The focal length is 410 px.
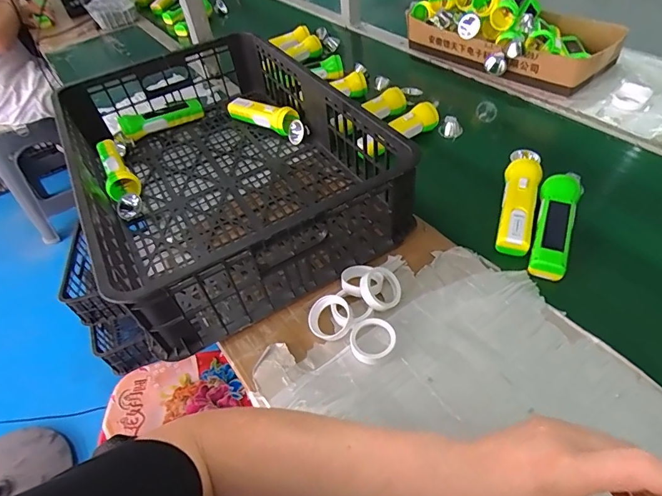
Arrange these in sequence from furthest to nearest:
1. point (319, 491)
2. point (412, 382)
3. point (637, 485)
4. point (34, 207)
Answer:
point (34, 207) → point (412, 382) → point (319, 491) → point (637, 485)

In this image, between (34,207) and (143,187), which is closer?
(143,187)

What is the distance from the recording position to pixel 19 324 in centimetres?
123.9

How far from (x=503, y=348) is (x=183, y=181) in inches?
20.58

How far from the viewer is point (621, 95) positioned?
0.700 meters

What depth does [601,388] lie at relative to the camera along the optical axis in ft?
1.377

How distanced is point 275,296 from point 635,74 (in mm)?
737

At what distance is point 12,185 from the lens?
108.2cm

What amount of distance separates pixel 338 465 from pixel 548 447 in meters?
0.137

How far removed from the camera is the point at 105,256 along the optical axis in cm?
42.8

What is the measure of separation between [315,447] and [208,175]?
19.42 inches

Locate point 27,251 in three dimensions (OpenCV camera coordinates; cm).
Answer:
(-91.1, 0.9, 124.4)

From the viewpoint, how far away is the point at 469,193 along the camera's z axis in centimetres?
81.4

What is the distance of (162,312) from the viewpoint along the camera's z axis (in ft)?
1.381

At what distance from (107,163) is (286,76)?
1.043ft

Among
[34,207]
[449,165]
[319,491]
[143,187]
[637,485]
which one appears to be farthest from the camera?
[34,207]

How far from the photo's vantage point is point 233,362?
478 millimetres

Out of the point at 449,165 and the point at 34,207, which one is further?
the point at 34,207

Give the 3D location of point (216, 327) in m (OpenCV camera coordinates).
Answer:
(-0.137, 0.095, 0.495)

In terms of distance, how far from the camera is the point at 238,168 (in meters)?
0.686

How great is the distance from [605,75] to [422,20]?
352mm

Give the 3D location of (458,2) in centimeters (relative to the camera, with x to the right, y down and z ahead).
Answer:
(23.8, -46.1, 77.6)

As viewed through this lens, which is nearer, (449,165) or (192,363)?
(192,363)
